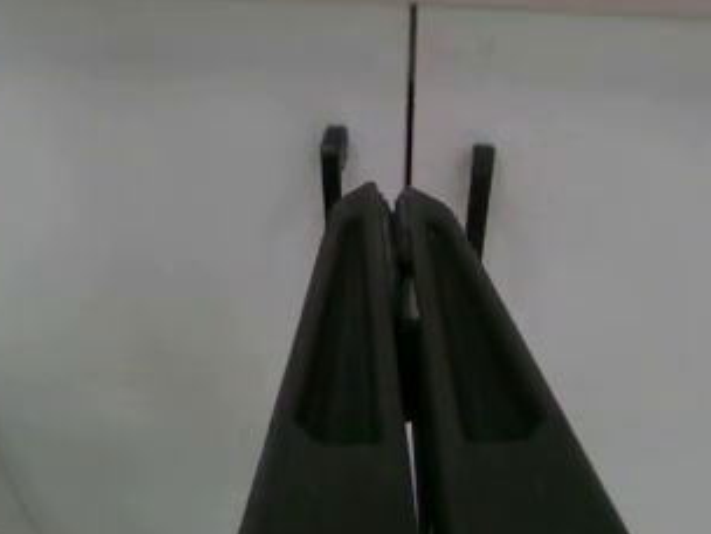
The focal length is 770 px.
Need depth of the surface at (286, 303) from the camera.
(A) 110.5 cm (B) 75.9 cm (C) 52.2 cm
(C)
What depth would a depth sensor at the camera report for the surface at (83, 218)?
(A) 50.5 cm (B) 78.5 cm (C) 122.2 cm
(A)
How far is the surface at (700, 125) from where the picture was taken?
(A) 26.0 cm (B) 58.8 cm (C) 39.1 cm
(C)
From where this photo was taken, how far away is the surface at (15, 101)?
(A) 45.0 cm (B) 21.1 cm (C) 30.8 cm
(A)
